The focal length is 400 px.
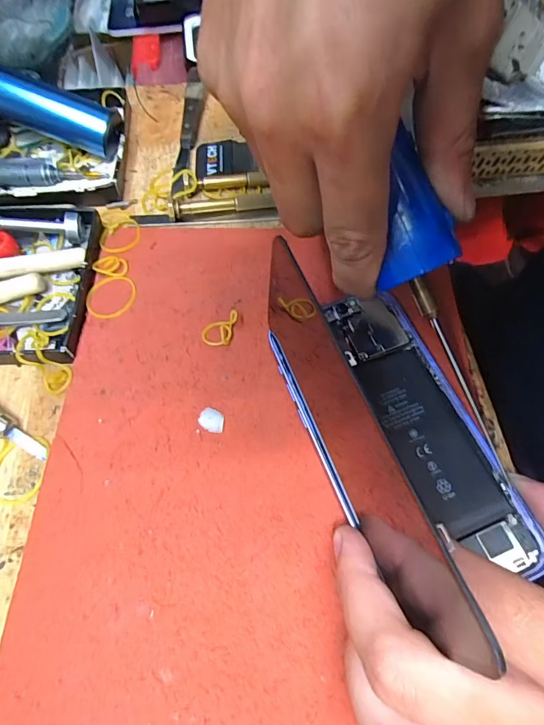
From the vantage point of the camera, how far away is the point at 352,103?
0.104 metres

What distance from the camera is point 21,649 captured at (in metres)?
0.152

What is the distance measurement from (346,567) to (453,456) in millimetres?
72

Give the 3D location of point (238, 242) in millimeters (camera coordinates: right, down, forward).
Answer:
(-20, -73, 241)

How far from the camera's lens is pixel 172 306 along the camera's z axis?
22.1 cm

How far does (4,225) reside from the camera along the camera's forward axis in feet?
0.738

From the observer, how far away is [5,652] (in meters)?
0.152

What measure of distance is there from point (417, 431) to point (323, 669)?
0.103m

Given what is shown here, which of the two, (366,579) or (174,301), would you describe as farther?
(174,301)

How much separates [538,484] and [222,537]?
135 millimetres

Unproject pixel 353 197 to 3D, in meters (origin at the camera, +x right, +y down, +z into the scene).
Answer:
(0.026, -0.053, 0.127)

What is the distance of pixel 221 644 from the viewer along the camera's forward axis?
15.4 centimetres

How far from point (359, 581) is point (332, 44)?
16.4 cm

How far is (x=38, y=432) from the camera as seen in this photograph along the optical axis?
0.640 ft

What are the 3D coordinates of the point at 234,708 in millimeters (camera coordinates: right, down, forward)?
(-14, 126, 145)

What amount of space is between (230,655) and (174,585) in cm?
3.3

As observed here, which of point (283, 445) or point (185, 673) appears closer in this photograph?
point (185, 673)

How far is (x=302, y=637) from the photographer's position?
0.509ft

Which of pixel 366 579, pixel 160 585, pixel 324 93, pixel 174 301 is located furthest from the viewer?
pixel 174 301

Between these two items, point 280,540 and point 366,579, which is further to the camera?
point 280,540

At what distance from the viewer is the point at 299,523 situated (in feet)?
0.567

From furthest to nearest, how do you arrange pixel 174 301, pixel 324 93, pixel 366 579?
pixel 174 301 → pixel 366 579 → pixel 324 93
